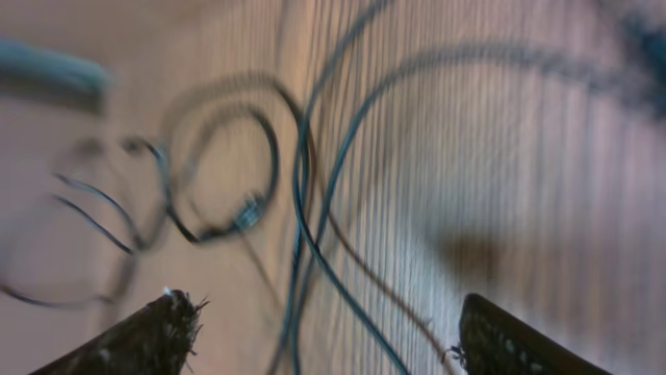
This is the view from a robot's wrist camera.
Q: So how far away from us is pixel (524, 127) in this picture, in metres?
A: It's 0.144 metres away.
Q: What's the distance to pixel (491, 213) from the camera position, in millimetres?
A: The depth is 151 millimetres.
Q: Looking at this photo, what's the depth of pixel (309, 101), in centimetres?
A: The camera is 22.2 centimetres from pixel (309, 101).
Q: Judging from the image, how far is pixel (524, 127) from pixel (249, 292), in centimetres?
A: Straight line: 20.4 centimetres.
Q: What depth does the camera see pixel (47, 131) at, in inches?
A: Close to 17.3 inches.
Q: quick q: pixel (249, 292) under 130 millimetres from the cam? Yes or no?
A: no
